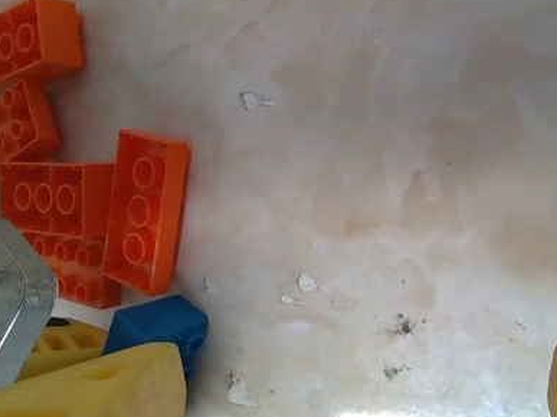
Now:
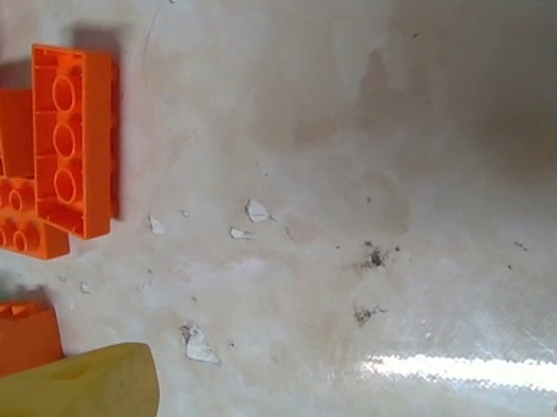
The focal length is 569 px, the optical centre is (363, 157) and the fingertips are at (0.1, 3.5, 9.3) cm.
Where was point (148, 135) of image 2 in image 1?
[213, 213]
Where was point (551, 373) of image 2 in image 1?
out of view
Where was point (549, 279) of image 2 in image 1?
[540, 351]
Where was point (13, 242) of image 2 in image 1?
[74, 291]
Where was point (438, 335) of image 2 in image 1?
[452, 390]
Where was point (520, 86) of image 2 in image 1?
[525, 210]
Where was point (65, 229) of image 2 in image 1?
[130, 285]
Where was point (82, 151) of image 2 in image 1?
[158, 221]
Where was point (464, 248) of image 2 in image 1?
[476, 323]
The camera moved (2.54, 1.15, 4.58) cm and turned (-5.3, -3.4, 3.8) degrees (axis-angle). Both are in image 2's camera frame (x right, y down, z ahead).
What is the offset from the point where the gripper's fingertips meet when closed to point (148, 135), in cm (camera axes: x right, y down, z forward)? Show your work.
In image 1: (213, 213)
Lens distortion: small
With the camera's turn undone = (213, 213) rotated by (5.3, 3.4, -3.8) degrees = (252, 168)
Parallax in x = 252 - 148 = 104 px
Pixels from centre = 252 - 363 = -111 px
Depth = (focal length · move right - pixels from centre · move ahead) / parallax = (569 · 2.54 - (-111) · 4.58) / 104 = (1445.26 - (-508.38)) / 104 = 1953.64 / 104 = 18.8 cm
Right of the camera = (x - centre x) · depth / focal length = (148 - 363) · 18.8 / 569 = -7.1 cm
Down from the camera = (y - centre y) · depth / focal length = (135 - 157) · 18.8 / 569 = -0.7 cm
From the fingertips = (right, down, depth) - fingertips = (-7.1, -0.7, 18.8) - (0.1, 3.5, 9.3) = (-7.2, -4.2, 9.5) cm
Would closing now pinch that exact spot? no
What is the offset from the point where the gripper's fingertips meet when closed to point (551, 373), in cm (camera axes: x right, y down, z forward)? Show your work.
In image 1: out of view, so can't triangulate
Estimated depth ≈ 12.4 cm
Right of the camera = (x - centre x) · depth / focal length = (551 - 363) · 12.4 / 569 = 4.1 cm
Down from the camera = (y - centre y) · depth / focal length = (373 - 157) · 12.4 / 569 = 4.7 cm
From the fingertips = (right, down, depth) - fingertips = (4.1, 4.7, 12.4) - (0.1, 3.5, 9.3) = (4.0, 1.2, 3.1) cm
Would closing now pinch that exact spot? no
